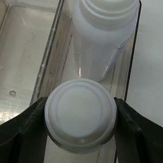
**need width of the white bottle at (80,114)
[A] 9.8 cm [B] 6.1 cm [C] 3.9 cm [D] 2.4 cm**
[C]

**Distance of the white bottle at (80,114) from the lens?
[A] 19.5 cm [B] 6.3 cm [C] 11.1 cm**
[C]

